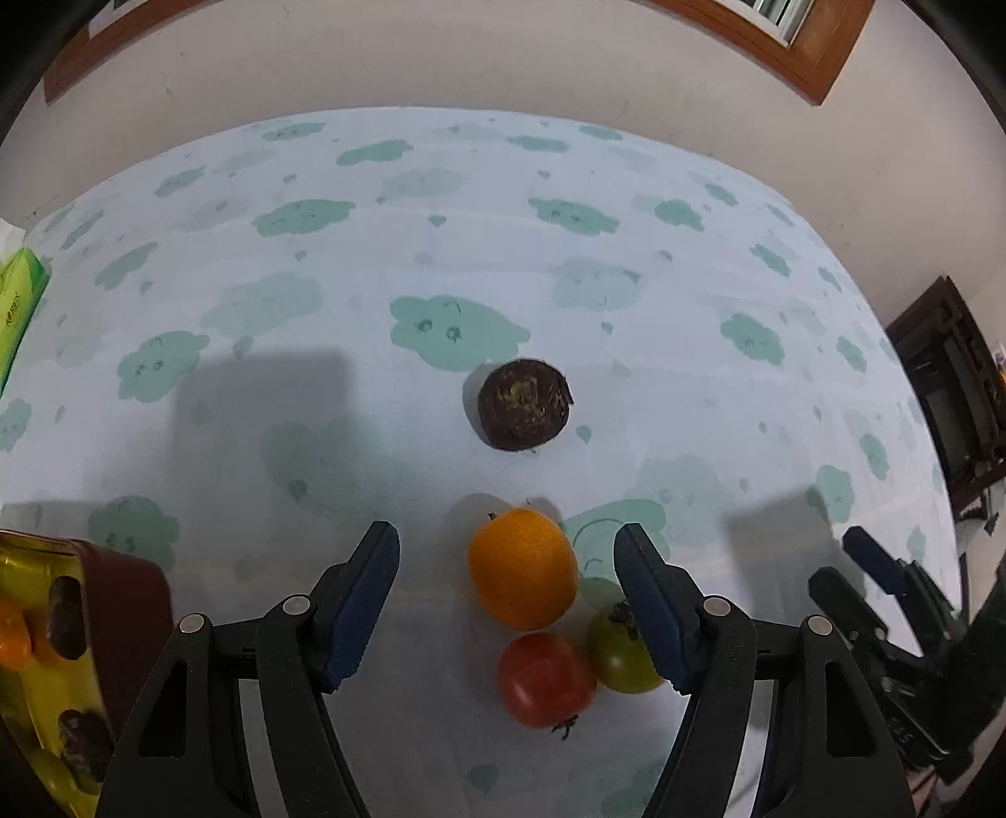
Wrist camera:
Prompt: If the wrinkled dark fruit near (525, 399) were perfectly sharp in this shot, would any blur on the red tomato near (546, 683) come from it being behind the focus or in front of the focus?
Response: in front of the focus

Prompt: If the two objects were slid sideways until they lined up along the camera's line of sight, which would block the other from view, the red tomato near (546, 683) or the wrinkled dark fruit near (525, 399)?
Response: the red tomato

